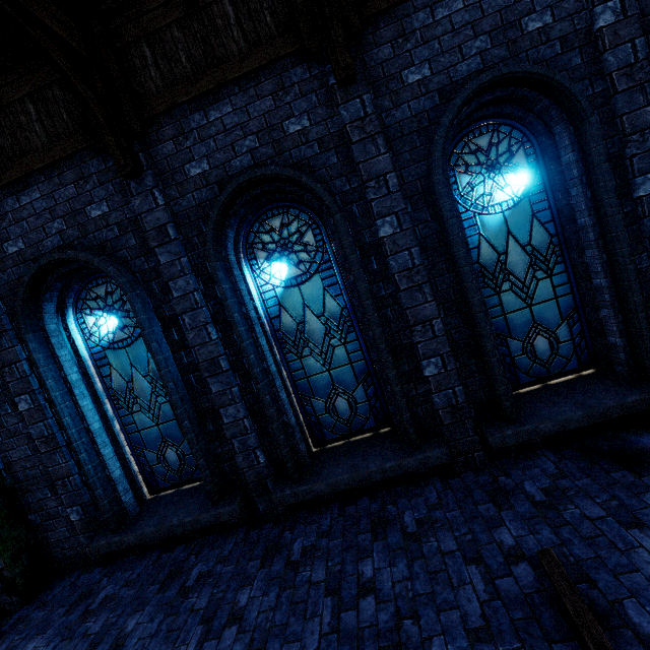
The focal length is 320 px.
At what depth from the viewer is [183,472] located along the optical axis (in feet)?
17.9

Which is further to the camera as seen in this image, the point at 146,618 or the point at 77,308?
the point at 77,308

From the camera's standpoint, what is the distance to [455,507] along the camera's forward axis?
13.1ft

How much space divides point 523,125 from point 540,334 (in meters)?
2.82

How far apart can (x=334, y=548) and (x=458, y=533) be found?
4.88ft

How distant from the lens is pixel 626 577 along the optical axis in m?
2.67

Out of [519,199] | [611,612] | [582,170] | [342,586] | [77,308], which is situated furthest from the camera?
[77,308]

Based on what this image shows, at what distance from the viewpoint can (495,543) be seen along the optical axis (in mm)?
3348

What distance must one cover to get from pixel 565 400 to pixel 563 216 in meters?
2.43

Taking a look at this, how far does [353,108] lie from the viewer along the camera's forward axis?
13.1ft

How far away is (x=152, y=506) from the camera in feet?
17.3

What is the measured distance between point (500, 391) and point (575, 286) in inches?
73.9

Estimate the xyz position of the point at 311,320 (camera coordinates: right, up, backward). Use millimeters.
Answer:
(-206, 69, -4891)

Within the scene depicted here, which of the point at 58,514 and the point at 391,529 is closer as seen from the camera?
the point at 391,529

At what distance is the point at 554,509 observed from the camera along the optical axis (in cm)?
350

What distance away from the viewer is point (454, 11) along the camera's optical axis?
12.5 feet

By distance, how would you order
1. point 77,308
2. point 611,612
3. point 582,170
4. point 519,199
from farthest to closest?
point 77,308
point 519,199
point 582,170
point 611,612

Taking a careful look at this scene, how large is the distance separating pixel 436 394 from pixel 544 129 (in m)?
3.70

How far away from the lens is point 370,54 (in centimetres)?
397

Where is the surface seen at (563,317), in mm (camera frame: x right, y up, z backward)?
(3343, 107, -4562)

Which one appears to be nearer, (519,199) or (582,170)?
(582,170)

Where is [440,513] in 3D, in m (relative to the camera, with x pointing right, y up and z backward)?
(1.41, -2.31, -3.98)

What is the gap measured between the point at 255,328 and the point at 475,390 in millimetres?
3136
